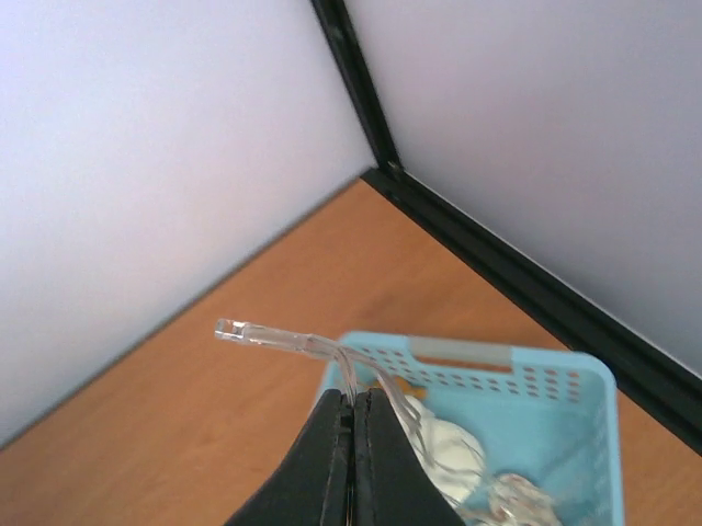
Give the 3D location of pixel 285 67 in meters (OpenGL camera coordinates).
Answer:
(-0.077, 0.231, -0.509)

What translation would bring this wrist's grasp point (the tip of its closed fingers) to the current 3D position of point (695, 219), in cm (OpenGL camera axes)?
(21.9, 5.9, -17.5)

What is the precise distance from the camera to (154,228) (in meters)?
0.534

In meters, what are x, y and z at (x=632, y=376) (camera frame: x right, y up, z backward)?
(0.243, -0.100, -0.366)

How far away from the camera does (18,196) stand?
436 mm

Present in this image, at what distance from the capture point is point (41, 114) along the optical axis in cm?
40.8

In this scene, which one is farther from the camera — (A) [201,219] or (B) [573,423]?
(A) [201,219]

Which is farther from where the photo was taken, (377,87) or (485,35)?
(377,87)

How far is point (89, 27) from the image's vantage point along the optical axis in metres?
0.391

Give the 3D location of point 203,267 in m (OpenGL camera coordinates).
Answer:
(-0.207, -0.010, -0.605)

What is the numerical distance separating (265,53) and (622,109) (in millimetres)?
375

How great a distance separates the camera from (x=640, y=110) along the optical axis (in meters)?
0.254

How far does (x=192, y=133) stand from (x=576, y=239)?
0.424 metres

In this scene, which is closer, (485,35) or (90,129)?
(485,35)

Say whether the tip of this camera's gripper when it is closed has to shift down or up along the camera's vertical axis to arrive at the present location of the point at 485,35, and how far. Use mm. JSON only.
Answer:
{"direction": "up", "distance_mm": 204}

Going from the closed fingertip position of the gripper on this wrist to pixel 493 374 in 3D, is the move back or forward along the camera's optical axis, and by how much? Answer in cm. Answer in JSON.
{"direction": "forward", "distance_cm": 24.5}

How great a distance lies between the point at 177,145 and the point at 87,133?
90 millimetres

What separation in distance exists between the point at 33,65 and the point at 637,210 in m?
0.522

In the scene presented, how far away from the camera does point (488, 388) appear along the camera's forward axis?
36.0cm

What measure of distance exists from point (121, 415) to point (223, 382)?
146 mm

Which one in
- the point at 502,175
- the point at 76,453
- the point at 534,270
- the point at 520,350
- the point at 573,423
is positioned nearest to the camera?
the point at 520,350

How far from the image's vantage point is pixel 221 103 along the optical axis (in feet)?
1.616

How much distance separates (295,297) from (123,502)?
288 millimetres

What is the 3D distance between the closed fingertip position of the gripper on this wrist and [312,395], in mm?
372

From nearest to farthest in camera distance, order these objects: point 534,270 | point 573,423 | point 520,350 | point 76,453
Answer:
point 520,350 → point 573,423 → point 534,270 → point 76,453

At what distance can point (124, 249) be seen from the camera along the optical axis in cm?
52.8

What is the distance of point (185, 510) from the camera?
1.392 feet
